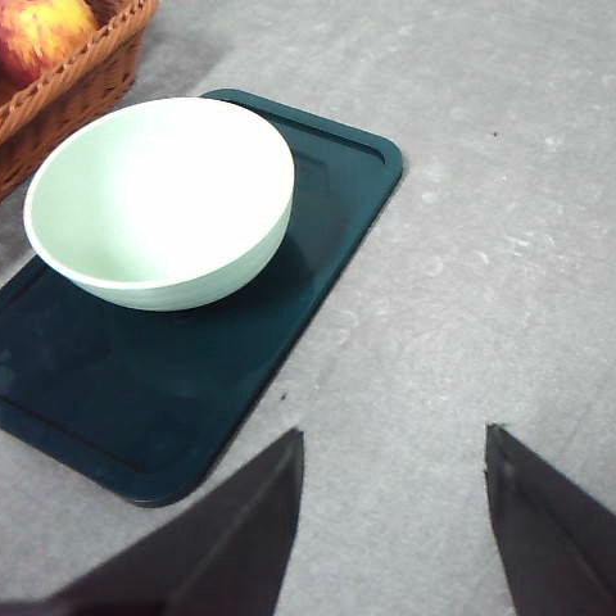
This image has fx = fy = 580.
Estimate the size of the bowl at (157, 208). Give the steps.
Real size ≈ 12.9 cm
Edge pixels: (26, 204), (290, 204)
Apparent size = 290 − 26 = 264 px
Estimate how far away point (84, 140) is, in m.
0.32
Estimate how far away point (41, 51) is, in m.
0.36
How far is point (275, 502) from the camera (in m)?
0.10
